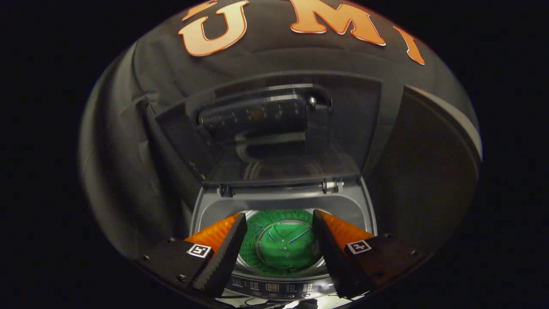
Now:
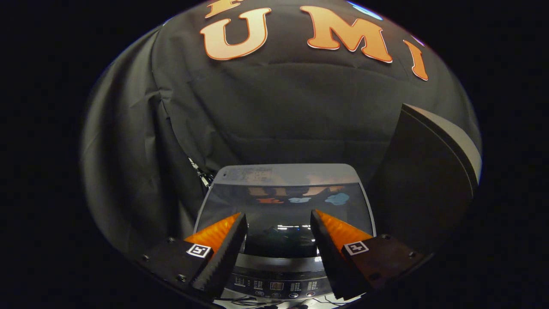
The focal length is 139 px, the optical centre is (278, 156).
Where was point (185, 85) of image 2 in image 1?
[172, 85]
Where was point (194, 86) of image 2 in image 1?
[181, 85]
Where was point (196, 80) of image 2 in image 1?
[181, 79]
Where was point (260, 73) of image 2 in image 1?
[243, 65]
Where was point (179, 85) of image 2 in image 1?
[165, 86]
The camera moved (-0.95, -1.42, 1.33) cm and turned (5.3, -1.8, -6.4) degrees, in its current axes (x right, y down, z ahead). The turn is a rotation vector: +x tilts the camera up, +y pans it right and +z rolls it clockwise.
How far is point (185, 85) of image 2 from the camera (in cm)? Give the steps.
Match in image 1: (172, 85)
Lens distortion: too large to triangulate
Depth ≈ 39.5 cm
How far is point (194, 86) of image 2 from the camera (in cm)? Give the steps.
Match in image 1: (181, 85)
Lens distortion: too large to triangulate
Depth ≈ 40.5 cm
